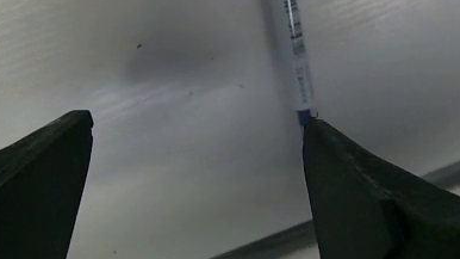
If the gripper moves 2.4 centimeters in the direction it points, is it still short of the pen at (x=286, y=4), or not? Yep.
Is the pen at (x=286, y=4) within 2 centimeters of the gripper's line of approach? Nope.
